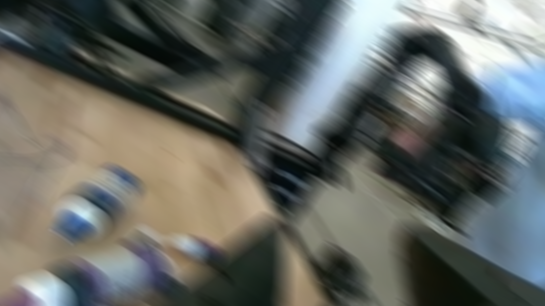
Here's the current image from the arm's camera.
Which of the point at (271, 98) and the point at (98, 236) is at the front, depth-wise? point at (98, 236)
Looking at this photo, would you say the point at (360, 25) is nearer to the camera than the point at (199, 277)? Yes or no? no
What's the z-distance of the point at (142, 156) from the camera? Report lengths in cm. 57.1
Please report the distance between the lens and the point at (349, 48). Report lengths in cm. 328.7
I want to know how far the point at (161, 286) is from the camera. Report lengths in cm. 33.3
